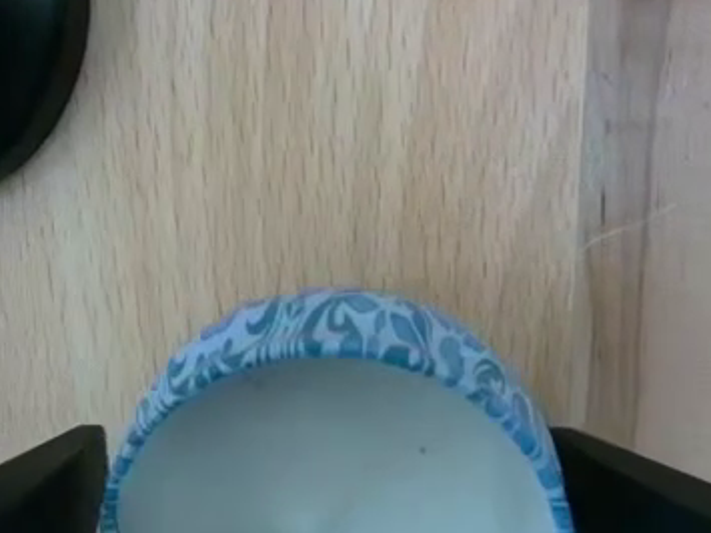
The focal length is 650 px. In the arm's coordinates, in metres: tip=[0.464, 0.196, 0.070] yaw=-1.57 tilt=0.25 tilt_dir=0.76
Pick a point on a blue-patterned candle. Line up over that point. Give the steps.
Blue-patterned candle: pixel (333, 485)
Spot straight below the gripper: (329, 453)
Gap right in the picture ≈ 0.003 m
Gap up in the picture ≈ 0.002 m
Picture right, in the arm's axes = (cos(yaw), sin(yaw)) = (cos(-1.57), sin(-1.57)) = (0.001, -1.000)
Picture up, in the arm's axes = (-sin(yaw), cos(yaw)) = (1.000, 0.001)
Move = gap right · picture right + gap up · picture up = 0.003 · (0.001, -1.000) + 0.002 · (1.000, 0.001) = (0.002, -0.003) m
New position = tip + move = (0.464, 0.196) + (0.002, -0.003) = (0.466, 0.193) m
Distance to move = √(0.002² + (-0.003)²) = 0.004 m
Lined up before the move (within 0.02 m)? 0.004 < 0.02, so yes
